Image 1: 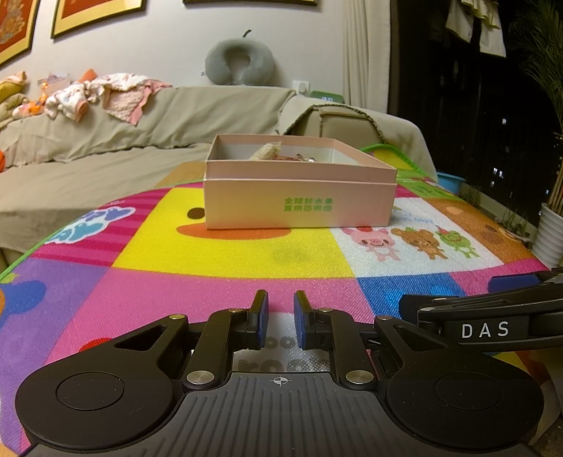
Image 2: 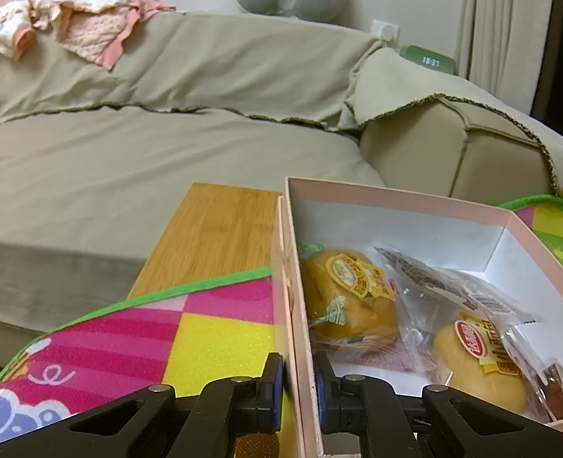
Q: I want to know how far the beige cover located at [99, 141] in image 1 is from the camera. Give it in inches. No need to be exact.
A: 40 inches, roughly.
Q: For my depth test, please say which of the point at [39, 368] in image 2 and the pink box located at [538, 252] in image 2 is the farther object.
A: I think the pink box located at [538, 252] in image 2.
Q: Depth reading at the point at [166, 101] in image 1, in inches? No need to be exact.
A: It's roughly 40 inches from the lens.
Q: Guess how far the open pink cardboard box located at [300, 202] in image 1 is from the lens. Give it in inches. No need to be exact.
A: Around 10 inches.
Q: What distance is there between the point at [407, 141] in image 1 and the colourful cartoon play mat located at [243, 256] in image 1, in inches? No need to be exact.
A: It's about 21 inches.
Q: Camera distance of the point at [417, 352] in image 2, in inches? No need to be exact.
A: I'd estimate 8 inches.
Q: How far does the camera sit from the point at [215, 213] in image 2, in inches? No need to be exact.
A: It's roughly 14 inches from the lens.
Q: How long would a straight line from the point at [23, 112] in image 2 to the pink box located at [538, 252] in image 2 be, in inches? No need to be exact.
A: 50 inches
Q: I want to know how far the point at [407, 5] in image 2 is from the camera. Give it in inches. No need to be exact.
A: 40 inches from the camera.
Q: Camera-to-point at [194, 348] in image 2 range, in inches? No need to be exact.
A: It's roughly 8 inches from the lens.
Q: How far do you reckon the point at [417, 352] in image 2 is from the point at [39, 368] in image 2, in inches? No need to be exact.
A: Best guess: 8 inches.
